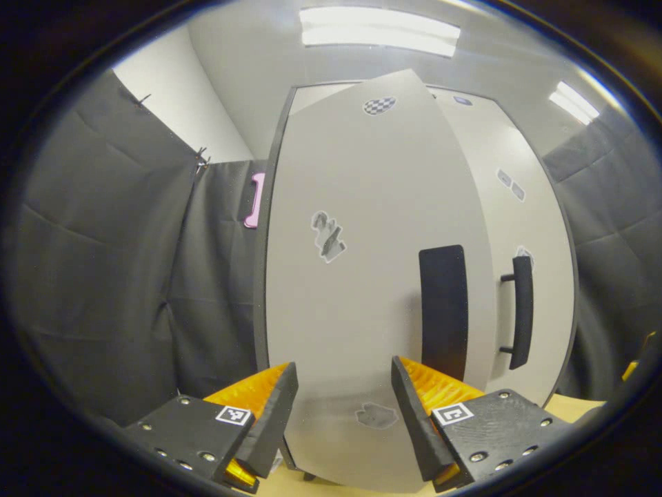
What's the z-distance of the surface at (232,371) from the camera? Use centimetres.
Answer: 66.6 centimetres
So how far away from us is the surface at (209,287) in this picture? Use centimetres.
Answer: 77.5 centimetres
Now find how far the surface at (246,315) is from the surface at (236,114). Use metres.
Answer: 2.525 metres
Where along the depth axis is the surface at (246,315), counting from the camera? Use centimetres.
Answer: 75.3 centimetres
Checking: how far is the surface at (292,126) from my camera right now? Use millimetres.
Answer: 345 millimetres
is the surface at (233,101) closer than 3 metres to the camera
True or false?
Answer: true
